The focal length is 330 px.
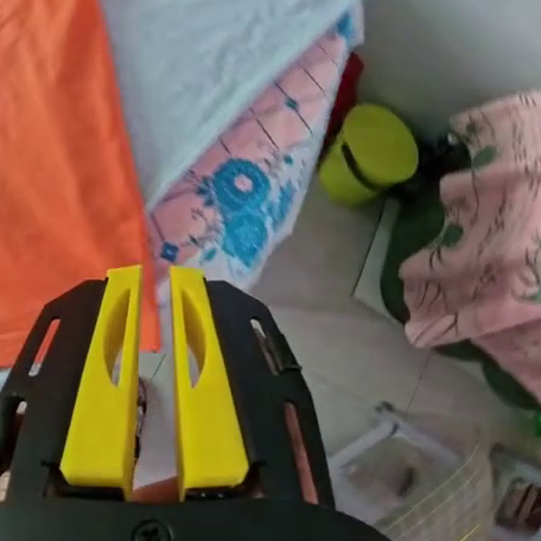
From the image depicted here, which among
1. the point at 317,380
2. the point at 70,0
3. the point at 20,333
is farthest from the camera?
the point at 317,380

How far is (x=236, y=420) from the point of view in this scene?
69mm

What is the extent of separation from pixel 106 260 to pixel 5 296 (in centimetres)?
7.9

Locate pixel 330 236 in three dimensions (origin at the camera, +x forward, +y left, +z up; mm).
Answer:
(1083, -195, 107)

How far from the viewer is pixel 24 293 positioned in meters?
0.175

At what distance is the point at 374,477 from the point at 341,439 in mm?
182

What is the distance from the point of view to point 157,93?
0.230 m

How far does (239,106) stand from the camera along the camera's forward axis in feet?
0.797

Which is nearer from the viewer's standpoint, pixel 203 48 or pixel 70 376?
pixel 70 376

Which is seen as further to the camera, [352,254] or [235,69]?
[352,254]

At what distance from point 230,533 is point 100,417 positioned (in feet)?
0.119

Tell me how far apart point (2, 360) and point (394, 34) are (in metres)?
1.011

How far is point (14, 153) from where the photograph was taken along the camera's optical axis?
0.615 ft

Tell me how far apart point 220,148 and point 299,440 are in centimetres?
21.2

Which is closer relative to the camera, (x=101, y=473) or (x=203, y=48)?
(x=101, y=473)

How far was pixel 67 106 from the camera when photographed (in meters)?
0.197

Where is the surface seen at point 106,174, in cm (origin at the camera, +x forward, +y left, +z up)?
(19.6, 10.5, 6.6)

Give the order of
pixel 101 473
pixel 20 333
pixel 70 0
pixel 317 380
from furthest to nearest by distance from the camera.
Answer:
pixel 317 380 → pixel 70 0 → pixel 20 333 → pixel 101 473

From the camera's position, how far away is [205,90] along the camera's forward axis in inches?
9.45

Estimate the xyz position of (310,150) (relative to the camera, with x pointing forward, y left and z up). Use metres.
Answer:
(0.265, -0.036, 0.095)

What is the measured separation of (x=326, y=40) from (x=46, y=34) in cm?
26.2

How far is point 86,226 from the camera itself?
0.185m

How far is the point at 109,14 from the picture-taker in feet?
0.777
